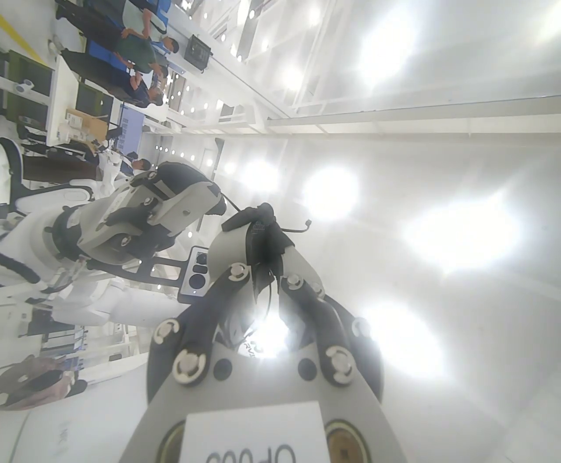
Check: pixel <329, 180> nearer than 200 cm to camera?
nope
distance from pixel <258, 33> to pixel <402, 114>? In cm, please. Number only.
487.5
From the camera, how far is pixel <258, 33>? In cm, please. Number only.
468.0
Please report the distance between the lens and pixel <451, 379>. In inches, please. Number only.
67.5
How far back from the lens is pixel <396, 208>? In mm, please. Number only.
2256
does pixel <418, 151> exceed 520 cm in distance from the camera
nope
